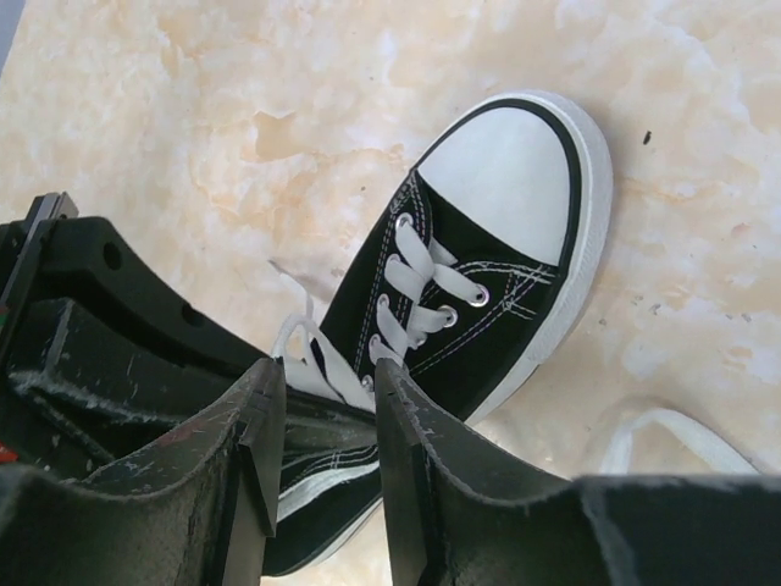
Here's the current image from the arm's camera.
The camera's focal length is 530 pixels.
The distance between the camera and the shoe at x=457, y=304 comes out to 8 in.
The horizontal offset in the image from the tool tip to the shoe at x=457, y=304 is 2 in to the right.
